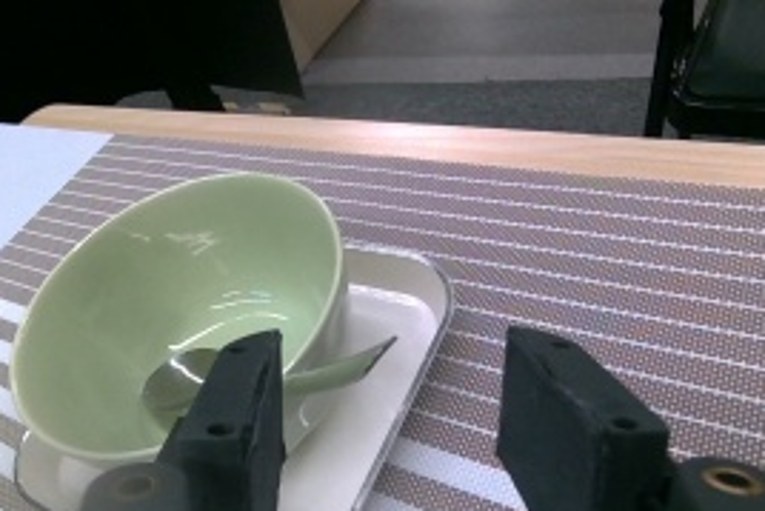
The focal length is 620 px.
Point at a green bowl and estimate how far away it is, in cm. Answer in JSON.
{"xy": [212, 266], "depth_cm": 25.8}
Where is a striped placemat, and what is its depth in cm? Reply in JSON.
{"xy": [749, 298], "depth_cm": 22.1}
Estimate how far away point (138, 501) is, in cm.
6.8
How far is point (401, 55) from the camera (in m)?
1.695
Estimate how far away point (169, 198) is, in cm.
24.6
